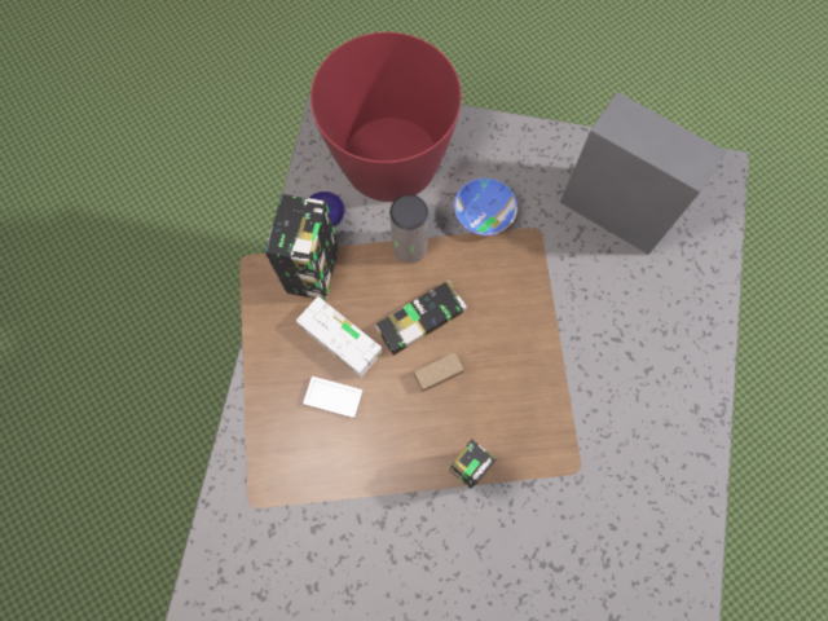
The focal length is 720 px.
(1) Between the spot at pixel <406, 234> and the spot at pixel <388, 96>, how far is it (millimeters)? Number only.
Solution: 274
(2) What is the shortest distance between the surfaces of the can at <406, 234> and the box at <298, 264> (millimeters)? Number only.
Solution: 82
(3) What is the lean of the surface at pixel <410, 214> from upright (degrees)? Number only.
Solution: 90
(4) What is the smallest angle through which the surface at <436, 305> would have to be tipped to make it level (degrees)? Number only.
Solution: 0
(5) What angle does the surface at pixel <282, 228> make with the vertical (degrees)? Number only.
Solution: 90
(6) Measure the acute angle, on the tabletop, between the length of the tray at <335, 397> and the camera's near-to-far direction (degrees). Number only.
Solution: 74
